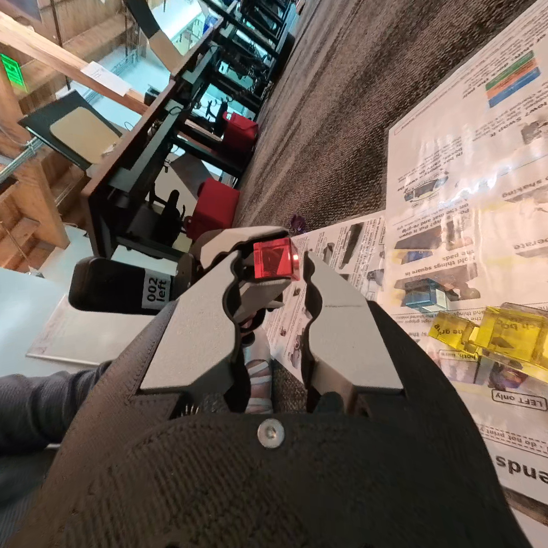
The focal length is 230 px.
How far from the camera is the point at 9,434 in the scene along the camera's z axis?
294 millimetres

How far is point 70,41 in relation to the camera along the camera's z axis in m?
4.281

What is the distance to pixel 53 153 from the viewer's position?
4785 mm

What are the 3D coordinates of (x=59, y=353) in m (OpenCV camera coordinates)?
(-2.771, 1.030, 2.970)

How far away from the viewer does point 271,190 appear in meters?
0.975

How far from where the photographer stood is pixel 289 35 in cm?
196.8

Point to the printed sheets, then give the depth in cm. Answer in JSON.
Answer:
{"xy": [444, 177], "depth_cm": 26.2}

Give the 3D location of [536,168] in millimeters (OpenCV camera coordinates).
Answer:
(216, -87, 190)

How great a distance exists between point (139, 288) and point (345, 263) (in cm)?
28.6

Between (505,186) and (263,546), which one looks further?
(505,186)

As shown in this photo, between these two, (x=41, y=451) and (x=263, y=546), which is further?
(x=41, y=451)

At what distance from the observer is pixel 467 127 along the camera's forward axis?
0.256 m

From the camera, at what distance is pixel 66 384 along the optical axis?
0.339m

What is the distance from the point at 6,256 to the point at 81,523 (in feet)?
21.935

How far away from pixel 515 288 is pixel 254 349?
14.07 inches

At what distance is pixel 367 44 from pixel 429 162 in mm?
533

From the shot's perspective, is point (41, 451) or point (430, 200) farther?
point (41, 451)

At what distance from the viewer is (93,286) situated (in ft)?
0.602
